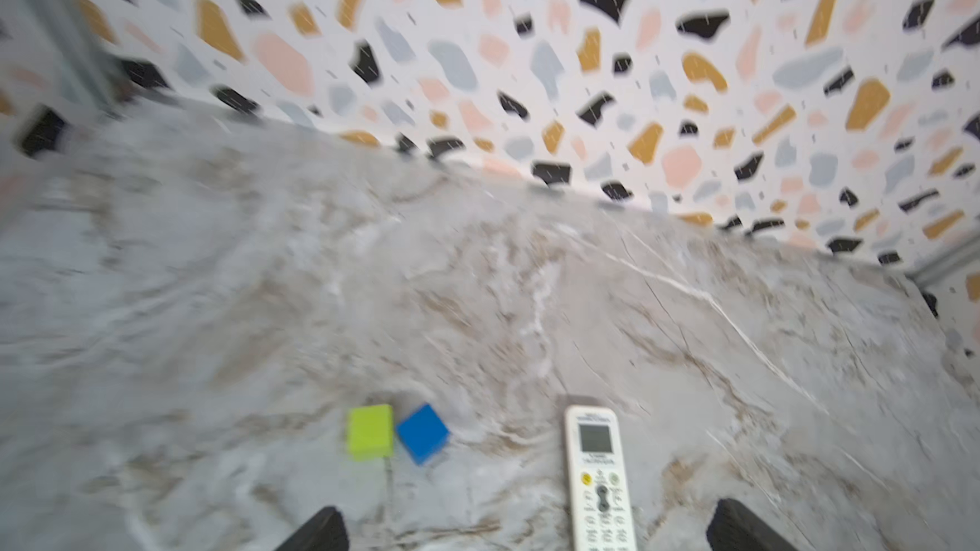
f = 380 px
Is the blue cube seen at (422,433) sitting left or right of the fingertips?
left

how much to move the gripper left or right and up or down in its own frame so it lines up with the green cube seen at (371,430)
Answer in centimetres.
left by 11.4 centimetres, down by 11.2 centimetres

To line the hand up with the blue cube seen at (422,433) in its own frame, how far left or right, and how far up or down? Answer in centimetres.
left by 7.8 centimetres, down by 11.9 centimetres

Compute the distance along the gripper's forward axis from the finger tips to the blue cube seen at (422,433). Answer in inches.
6.3 inches

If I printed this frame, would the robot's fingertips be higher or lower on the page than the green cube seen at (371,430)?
lower

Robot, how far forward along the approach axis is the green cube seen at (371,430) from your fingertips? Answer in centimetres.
15.5 centimetres

